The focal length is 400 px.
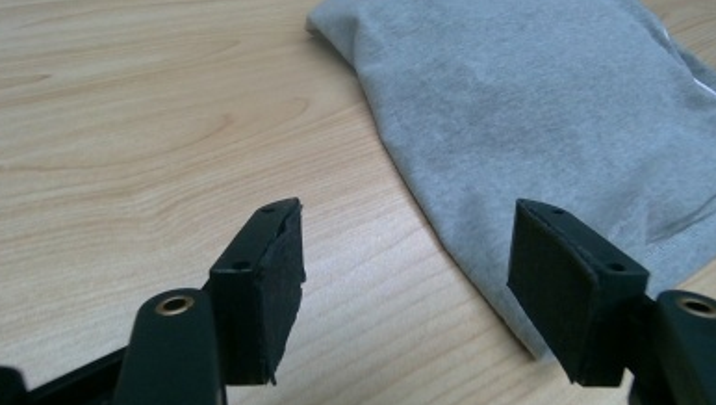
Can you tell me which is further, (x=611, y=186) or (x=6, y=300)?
(x=611, y=186)

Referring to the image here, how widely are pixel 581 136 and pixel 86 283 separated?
0.239 meters

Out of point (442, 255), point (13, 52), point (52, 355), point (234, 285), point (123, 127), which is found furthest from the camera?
point (13, 52)

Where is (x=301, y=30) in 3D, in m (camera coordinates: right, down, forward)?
(-0.036, -0.111, 0.263)

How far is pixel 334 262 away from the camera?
16.7 centimetres

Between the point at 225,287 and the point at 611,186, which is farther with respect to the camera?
the point at 611,186

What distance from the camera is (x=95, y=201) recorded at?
6.69 inches

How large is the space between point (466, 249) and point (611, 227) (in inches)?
2.81

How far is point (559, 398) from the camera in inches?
5.69

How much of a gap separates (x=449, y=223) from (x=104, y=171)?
15.4cm

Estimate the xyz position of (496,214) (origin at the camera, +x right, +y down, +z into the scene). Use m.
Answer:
(0.063, 0.005, 0.181)

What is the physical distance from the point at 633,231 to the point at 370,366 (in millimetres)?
135

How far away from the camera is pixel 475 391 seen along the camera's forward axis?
14.3 centimetres

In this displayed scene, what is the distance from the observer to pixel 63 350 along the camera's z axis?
13.5 cm

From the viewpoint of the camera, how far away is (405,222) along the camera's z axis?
0.183 metres

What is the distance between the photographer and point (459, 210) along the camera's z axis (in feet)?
0.607

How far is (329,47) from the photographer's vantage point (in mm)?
256

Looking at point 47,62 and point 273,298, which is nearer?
point 273,298

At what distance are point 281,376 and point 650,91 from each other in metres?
0.258

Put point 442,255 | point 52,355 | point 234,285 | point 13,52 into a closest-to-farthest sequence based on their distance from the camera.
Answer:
point 234,285 → point 52,355 → point 442,255 → point 13,52

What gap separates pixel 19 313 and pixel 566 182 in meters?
0.237

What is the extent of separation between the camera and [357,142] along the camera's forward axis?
0.209m

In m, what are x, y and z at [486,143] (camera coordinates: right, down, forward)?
(0.066, -0.030, 0.205)
